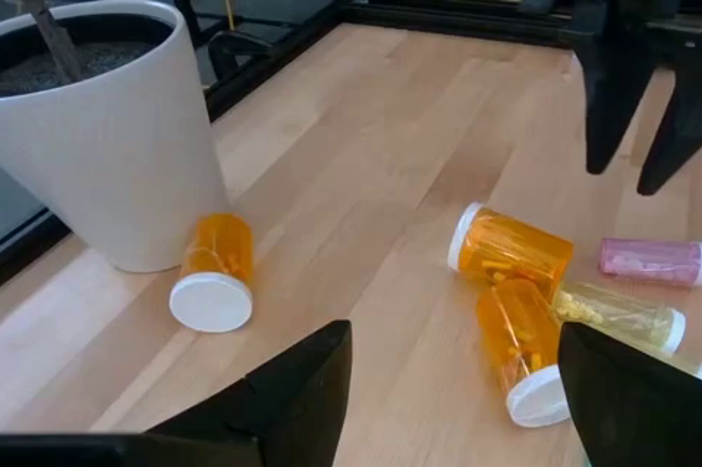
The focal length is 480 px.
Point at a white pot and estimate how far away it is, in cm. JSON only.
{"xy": [85, 132], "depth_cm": 24.0}
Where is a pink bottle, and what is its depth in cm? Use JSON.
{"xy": [658, 262], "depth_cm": 29.3}
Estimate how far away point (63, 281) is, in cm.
32.9
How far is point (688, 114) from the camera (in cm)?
22.2
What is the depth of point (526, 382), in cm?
22.5
